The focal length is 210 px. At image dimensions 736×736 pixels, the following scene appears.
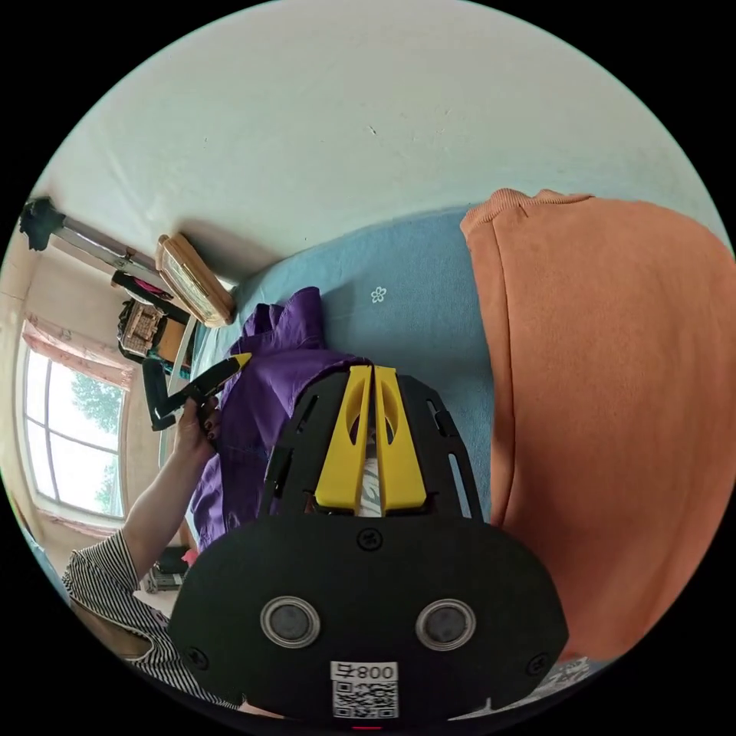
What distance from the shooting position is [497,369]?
0.17m

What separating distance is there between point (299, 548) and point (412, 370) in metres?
0.23

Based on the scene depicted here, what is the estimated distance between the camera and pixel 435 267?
10.51 inches

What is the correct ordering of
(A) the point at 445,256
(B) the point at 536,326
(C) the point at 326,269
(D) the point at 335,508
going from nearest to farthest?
1. (D) the point at 335,508
2. (B) the point at 536,326
3. (A) the point at 445,256
4. (C) the point at 326,269

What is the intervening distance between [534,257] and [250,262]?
776 millimetres

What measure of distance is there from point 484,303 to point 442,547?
212mm

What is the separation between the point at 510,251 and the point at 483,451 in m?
0.19

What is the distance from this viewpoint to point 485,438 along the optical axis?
0.19m

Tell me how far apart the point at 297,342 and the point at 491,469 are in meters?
0.31

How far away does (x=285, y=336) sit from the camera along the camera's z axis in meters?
0.35

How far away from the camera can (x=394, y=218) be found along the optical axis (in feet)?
1.11

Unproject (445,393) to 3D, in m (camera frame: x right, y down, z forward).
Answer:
(0.082, 0.019, 0.223)

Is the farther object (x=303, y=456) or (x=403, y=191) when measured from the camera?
(x=403, y=191)

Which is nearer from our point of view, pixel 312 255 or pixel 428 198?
pixel 428 198

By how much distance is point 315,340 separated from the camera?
32.6 cm

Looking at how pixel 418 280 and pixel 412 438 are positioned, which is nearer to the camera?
pixel 412 438

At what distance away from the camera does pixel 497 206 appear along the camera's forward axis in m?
0.16

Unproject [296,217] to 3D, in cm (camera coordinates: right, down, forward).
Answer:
(-16.5, -35.8, 39.3)

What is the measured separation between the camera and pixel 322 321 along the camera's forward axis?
35.3 centimetres

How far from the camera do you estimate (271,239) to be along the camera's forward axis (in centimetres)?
48.4

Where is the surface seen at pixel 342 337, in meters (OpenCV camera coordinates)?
(-0.042, -0.060, 0.330)

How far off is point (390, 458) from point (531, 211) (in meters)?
0.25

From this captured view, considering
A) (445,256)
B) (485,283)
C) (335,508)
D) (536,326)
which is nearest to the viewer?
(335,508)
